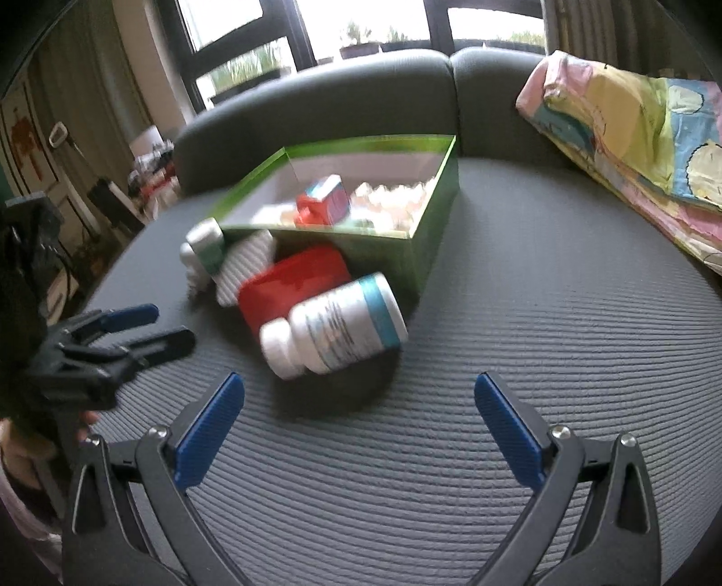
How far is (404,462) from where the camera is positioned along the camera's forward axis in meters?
0.150

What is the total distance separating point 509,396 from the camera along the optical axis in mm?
85

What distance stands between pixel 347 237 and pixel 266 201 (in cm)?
26.1

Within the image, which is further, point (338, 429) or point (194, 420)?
point (338, 429)

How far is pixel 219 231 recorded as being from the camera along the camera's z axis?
260mm

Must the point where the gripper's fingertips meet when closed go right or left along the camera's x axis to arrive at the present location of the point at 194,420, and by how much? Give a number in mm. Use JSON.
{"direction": "left", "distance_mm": 57}

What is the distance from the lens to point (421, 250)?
21.4 centimetres

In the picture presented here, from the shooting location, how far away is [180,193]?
669 millimetres

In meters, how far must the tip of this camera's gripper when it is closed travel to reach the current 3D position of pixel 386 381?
0.070

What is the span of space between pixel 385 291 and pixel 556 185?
355mm

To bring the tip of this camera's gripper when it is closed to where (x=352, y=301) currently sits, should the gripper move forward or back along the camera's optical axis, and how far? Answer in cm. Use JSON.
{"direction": "forward", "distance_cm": 4.9}

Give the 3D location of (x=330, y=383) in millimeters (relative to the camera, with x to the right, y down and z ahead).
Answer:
(-24, 67, 200)

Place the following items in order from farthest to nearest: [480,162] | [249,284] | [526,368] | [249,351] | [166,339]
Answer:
[480,162], [249,351], [249,284], [526,368], [166,339]

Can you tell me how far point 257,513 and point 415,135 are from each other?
1.912 feet

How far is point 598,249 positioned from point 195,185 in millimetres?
891

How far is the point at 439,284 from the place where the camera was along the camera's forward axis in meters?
0.241

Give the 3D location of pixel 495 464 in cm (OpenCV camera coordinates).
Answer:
(8.4, 10.7, 13.5)

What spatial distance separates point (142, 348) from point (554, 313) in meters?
0.294

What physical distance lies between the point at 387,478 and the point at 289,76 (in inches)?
31.06

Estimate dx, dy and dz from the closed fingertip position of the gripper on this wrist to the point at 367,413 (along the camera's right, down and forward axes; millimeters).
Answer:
(3, 45, 49)

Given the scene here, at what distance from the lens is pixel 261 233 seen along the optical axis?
242 millimetres

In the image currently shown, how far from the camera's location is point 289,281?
0.704 feet

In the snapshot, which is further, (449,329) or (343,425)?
(449,329)

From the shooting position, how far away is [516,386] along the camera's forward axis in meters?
0.165

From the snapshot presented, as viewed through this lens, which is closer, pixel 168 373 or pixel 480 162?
pixel 168 373

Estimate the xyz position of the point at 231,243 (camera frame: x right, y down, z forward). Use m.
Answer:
(-0.145, -0.056, 0.277)

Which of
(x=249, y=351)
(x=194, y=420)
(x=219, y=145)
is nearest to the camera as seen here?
(x=194, y=420)
